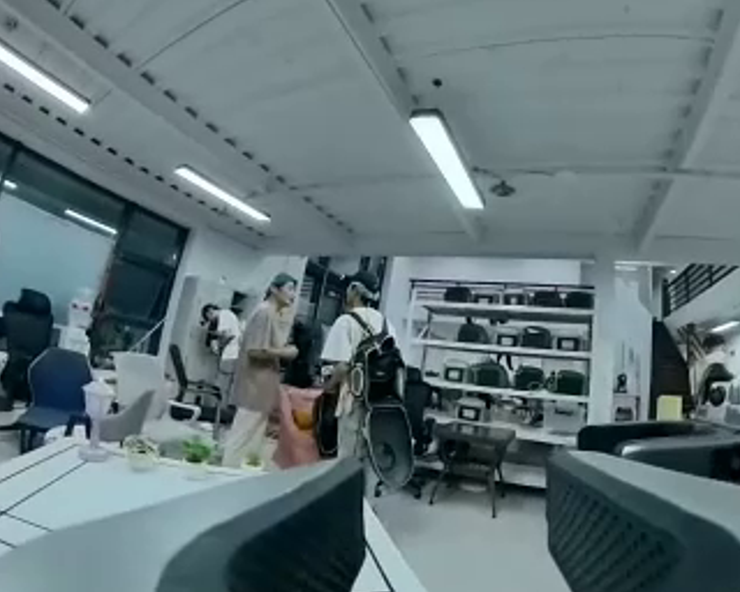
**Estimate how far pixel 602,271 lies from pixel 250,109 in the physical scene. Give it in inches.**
154.0 in.

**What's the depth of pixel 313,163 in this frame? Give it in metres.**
3.475 m.

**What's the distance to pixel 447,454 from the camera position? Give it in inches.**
130.1 in.

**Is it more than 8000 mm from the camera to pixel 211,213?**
No.

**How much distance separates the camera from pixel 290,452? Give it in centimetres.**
240.7 cm.

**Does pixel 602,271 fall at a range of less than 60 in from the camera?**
No.

